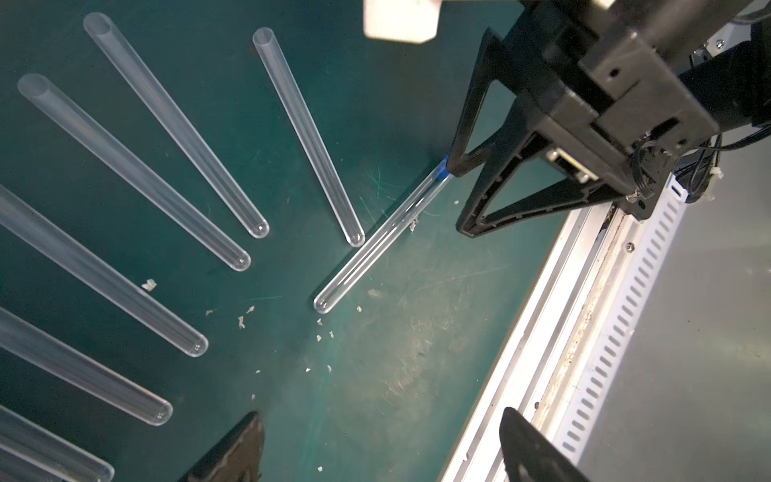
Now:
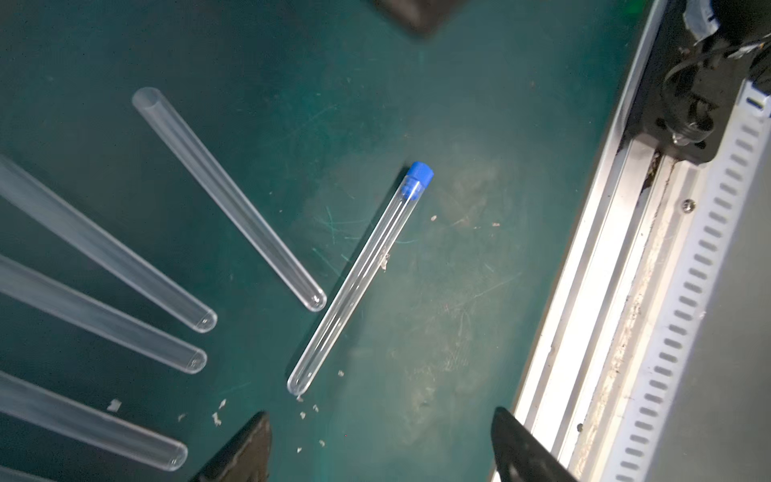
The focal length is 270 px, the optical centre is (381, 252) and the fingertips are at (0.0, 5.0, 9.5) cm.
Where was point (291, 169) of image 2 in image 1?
[357, 130]
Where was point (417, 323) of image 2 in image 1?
[428, 282]
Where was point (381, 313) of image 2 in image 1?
[402, 266]
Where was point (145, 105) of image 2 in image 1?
[262, 42]
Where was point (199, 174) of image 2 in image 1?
[287, 109]
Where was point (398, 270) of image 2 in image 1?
[422, 235]
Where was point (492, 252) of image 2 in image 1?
[493, 241]
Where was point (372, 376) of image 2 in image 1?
[384, 318]
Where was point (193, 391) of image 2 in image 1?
[227, 291]
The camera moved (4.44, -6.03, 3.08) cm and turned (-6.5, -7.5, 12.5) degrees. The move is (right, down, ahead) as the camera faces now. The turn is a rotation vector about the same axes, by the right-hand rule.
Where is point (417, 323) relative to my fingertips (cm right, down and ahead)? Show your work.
Same point in image 1: (428, 282)
Lens distortion: small
Corrected for the turn = (428, 282) rotated by (6.5, 7.5, -12.5) degrees = (467, 237)
Disparity in y = 237 − 323 = -86 px
Pixels from centre = 237 − 252 = -15 px
Depth = (focal length × move down − pixels from centre × move ahead) / disparity = (270 × (-6.03) − (-15) × 3.08) / (-86) = (-1628.1 − (-46.2)) / (-86) = -1581.9 / (-86) = 18.4 cm
Right of the camera ≈ 2.4 cm
Down from the camera ≈ 4.5 cm
Offset = (right, down, depth) − fingertips = (2.4, 4.5, 18.4) − (0.0, 5.0, 9.5) = (2.4, -0.5, 8.9) cm
Would the fingertips close on that exact spot? no
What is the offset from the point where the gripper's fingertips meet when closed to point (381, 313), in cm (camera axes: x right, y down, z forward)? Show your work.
Same point in image 1: (402, 266)
Lens distortion: small
Corrected for the turn = (402, 266) rotated by (6.5, 7.5, -12.5) degrees = (437, 227)
Disparity in y = 227 − 313 = -86 px
Pixels from centre = 227 − 252 = -25 px
Depth = (focal length × move down − pixels from centre × move ahead) / disparity = (270 × (-6.03) − (-25) × 3.08) / (-86) = (-1628.1 − (-77)) / (-86) = -1551.1 / (-86) = 18.0 cm
Right of the camera ≈ 0.0 cm
Down from the camera ≈ 3.8 cm
Offset = (right, down, depth) − fingertips = (0.0, 3.8, 18.0) − (0.0, 5.0, 9.5) = (0.0, -1.2, 8.5) cm
Would the fingertips close on that exact spot? no
